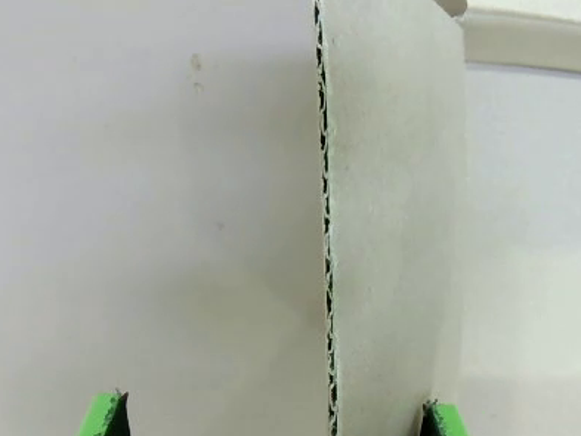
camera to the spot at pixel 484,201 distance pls Roughly 28.4 centimetres.
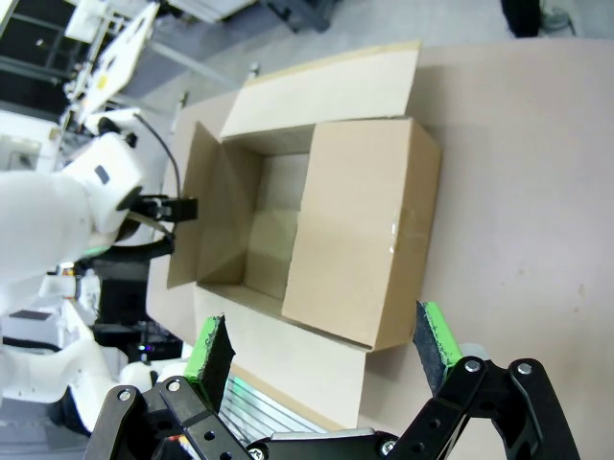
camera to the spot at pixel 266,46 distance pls Roughly 216.8 centimetres.
